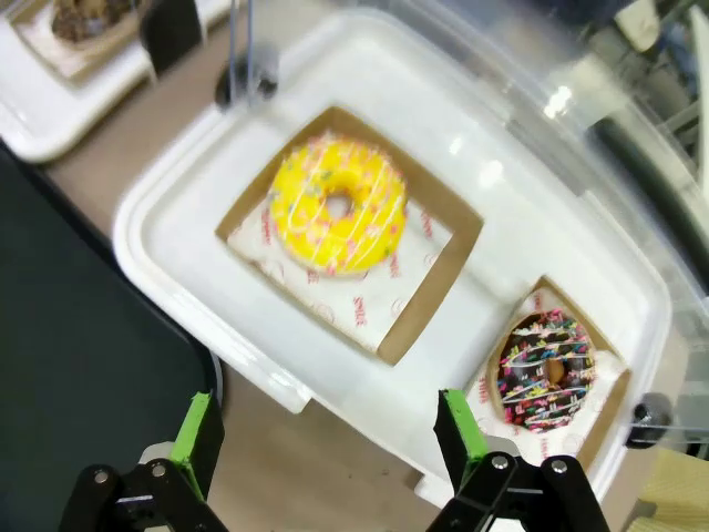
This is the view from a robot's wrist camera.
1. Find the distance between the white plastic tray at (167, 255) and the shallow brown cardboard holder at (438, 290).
7.4 inches
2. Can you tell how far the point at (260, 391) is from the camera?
10.2 inches
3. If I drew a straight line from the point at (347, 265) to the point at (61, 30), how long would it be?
13.4 inches
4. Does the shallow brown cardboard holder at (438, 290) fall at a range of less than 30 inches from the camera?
yes
